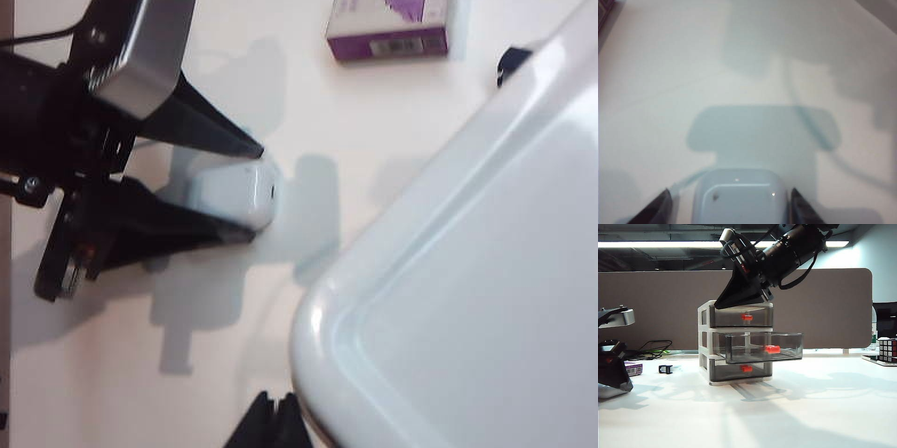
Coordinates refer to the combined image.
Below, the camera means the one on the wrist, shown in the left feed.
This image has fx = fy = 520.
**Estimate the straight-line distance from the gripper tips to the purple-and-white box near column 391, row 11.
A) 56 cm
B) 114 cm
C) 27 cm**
C) 27 cm

